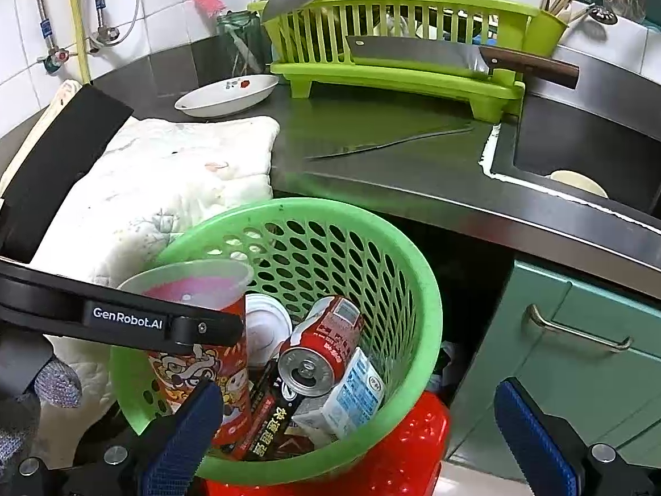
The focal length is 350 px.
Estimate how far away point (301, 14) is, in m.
0.388
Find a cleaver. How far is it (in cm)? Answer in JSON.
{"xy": [437, 56], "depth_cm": 36.1}
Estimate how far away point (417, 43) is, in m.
0.355
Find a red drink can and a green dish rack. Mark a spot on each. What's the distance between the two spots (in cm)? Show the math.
Red drink can: pixel (314, 359), depth ≈ 30.1 cm
Green dish rack: pixel (307, 38), depth ≈ 41.6 cm
Difference across the image ≈ 42.7 cm
Depth difference = 41.6 − 30.1 = 11.5 cm
Total distance = √(difference across the image² + depth difference²) = √(42.7² + 11.5²) = 44.2 cm
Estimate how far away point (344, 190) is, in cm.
33.0
